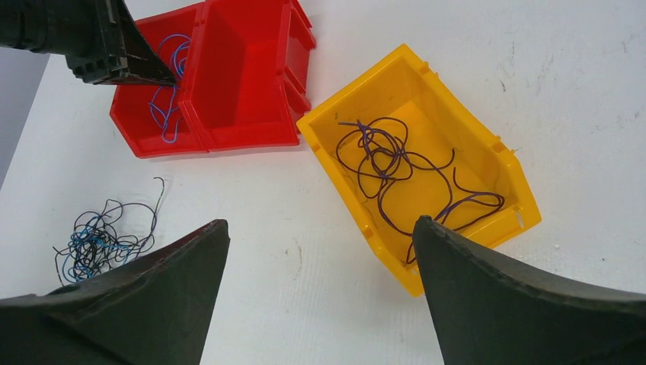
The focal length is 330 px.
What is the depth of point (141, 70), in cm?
36.7
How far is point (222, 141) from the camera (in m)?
0.38
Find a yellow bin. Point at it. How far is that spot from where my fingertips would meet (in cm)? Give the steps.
Where the fingertips would meet: pixel (320, 224), depth: about 14.9 cm
Yellow bin: pixel (343, 182), depth: about 27.0 cm
Ahead = object depth - fingertip depth = 27.0 - 14.9 = 12.1 cm
Right of the fingertips: about 1.7 cm
Down from the fingertips: about -2.0 cm
Straight-line distance = sqrt(ahead^2 + right^2 + down^2) = sqrt(12.1^2 + 1.7^2 + (-2.0)^2) = 12.4 cm
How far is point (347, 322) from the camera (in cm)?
31.5
